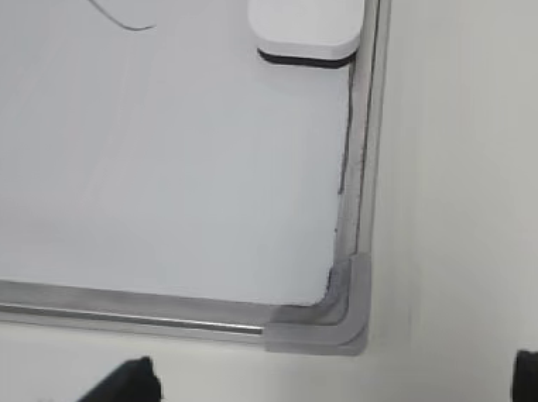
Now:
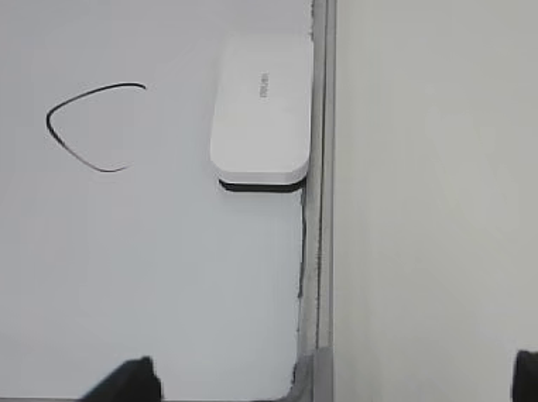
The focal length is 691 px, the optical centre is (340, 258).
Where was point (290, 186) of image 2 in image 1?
[337, 62]
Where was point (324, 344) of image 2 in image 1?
[363, 249]
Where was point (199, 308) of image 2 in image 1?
[231, 197]
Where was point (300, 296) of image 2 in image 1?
[340, 193]
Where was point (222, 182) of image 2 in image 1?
[262, 53]
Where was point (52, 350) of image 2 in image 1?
[73, 232]
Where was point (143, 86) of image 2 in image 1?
out of view
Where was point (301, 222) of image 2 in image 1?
[347, 105]
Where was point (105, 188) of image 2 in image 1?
[130, 49]
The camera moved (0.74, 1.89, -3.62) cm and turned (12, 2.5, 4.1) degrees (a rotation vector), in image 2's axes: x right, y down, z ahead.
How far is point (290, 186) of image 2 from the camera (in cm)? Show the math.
Same point in image 1: (337, 62)
Lens distortion: small
With the camera's turn undone = (337, 62) rotated by (-12, -2.5, -4.1) degrees = (299, 213)
Parallax in y = 213 - 186 = 27 px
Pixels from centre = 213 - 258 = -45 px
Depth = (focal length × move down - pixels from centre × move ahead) / parallax = (691 × 1.89 - (-45) × (-3.62)) / 27 = (1305.99 - 162.9) / 27 = 1143.09 / 27 = 42.3 cm
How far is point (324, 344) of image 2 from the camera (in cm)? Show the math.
Same point in image 1: (363, 249)
Lens distortion: small
With the camera's turn undone = (363, 249) rotated by (-12, -2.5, -4.1) degrees = (337, 395)
Parallax in y = 395 - 344 = 51 px
Pixels from centre = 395 - 258 = 137 px
Depth = (focal length × move down - pixels from centre × move ahead) / parallax = (691 × 1.89 - 137 × (-3.62)) / 51 = (1305.99 - (-495.94)) / 51 = 1801.93 / 51 = 35.3 cm
